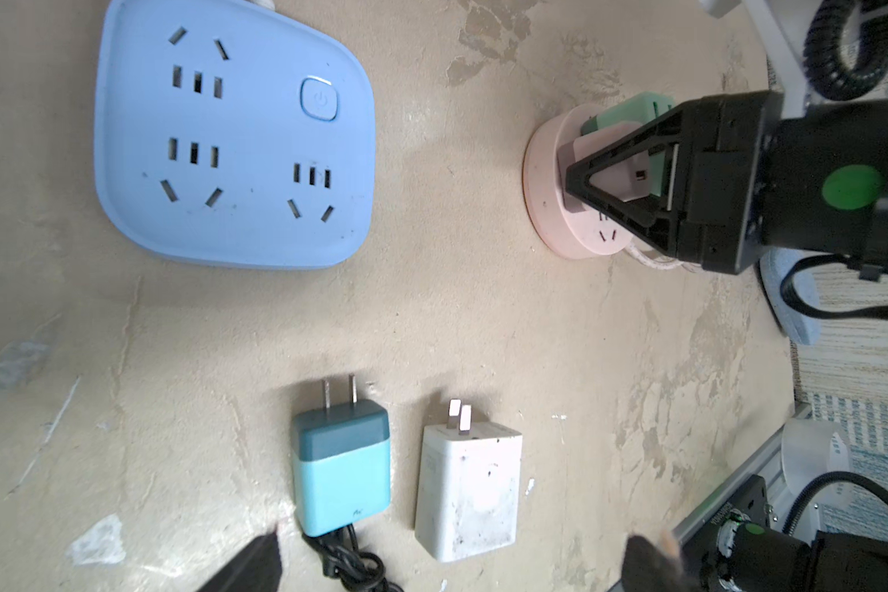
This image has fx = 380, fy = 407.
Would the hand remain short of the teal plug following a 5cm forward move along its axis?
a: Yes
b: No
a
What's the left-right separation from the fingertips to the teal plug?
a: 5cm right
b: 5cm left
b
